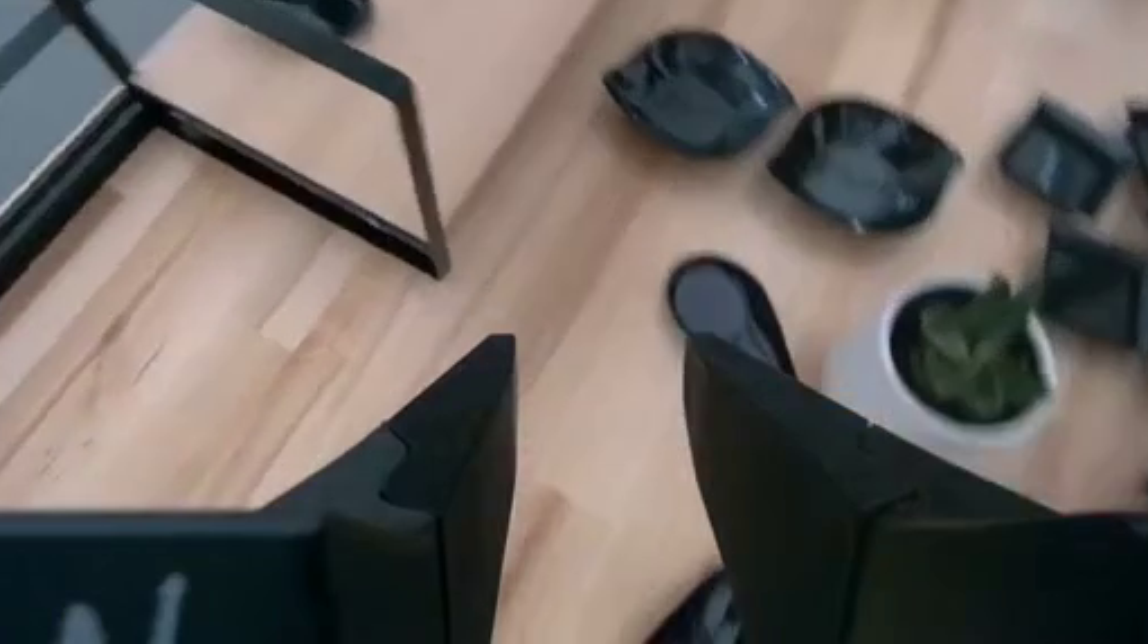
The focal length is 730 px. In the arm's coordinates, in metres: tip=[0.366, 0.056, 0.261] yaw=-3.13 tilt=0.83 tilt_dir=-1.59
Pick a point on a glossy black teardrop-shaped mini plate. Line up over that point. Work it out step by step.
Glossy black teardrop-shaped mini plate: pixel (861, 163)
Where the gripper would land: (544, 548)
Gap right in the picture ~ 0.174 m
Gap up in the picture ~ 0.192 m
Picture right, in the arm's axes = (cos(yaw), sin(yaw)) = (cos(-3.13), sin(-3.13)) = (-1.000, -0.012)
Picture up, in the arm's axes = (-sin(yaw), cos(yaw)) = (0.012, -1.000)
Move = gap right * picture right + gap up * picture up = 0.174 * (-1.000, -0.012) + 0.192 * (0.012, -1.000) = (-0.172, -0.194) m
Goal = tip + move = (0.366, 0.056) + (-0.172, -0.194) = (0.194, -0.138) m
Distance to move = sqrt((-0.172)**2 + (-0.194)**2) = 0.259 m
Lined up before moving (within 0.02 m)? 0.259 >= 0.02, so no
